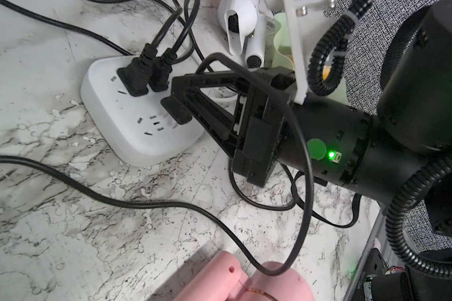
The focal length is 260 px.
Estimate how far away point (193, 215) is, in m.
0.271
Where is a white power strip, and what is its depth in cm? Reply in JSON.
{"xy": [144, 136], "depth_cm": 23.4}
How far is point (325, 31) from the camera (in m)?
0.163
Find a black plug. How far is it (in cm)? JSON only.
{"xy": [163, 63], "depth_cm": 24.7}
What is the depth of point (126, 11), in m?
0.312
